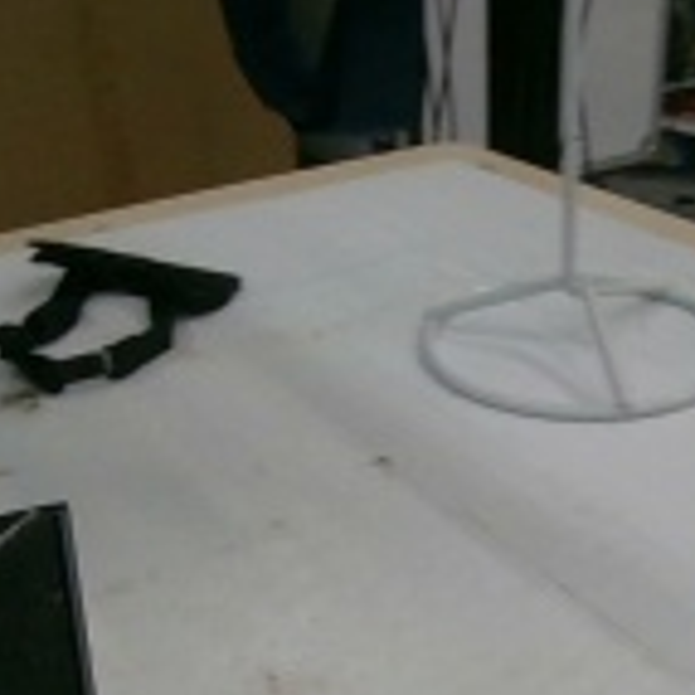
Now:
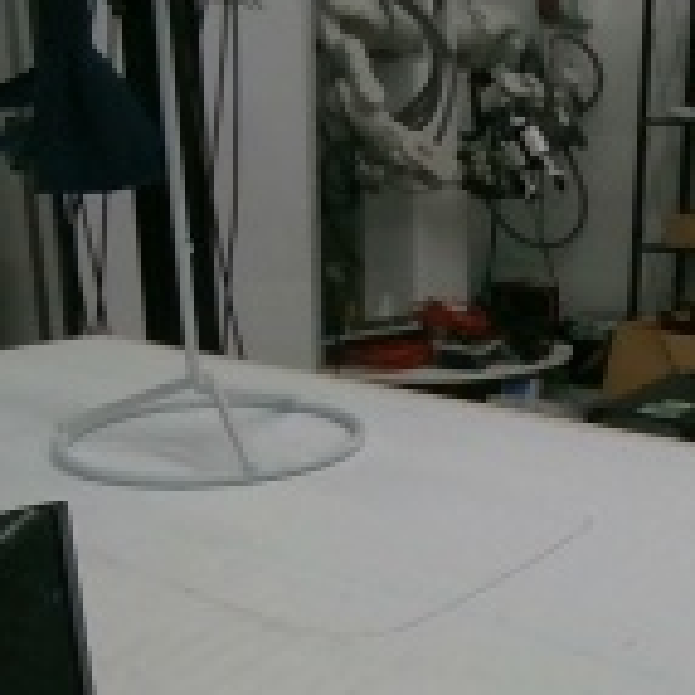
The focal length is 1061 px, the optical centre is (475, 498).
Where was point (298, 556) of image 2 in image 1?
[677, 549]
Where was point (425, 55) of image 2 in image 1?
out of view
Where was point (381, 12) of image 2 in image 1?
out of view
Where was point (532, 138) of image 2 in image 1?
out of view
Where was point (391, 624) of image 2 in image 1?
out of view
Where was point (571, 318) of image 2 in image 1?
out of view
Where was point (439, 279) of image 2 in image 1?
out of view
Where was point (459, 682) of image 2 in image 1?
out of view
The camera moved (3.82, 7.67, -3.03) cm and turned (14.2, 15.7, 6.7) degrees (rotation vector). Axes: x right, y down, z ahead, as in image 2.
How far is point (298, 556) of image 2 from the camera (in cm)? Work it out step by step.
Same point in image 1: (677, 549)
Lens distortion: small
Corrected for the turn = (677, 549) rotated by (-14.2, -15.7, -6.7) degrees = (406, 812)
Parallax in y = 812 - 556 = 256 px
Pixels from centre = 812 - 498 = 314 px
Depth = (focal length · move down - pixels from centre · move ahead) / parallax = (1061 · 7.67 - 314 · (-3.03)) / 256 = (8137.87 - (-951.42)) / 256 = 9089.29 / 256 = 35.5 cm
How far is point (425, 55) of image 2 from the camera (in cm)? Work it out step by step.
Same point in image 1: out of view, so can't triangulate
Depth by eye ≈ 292.1 cm
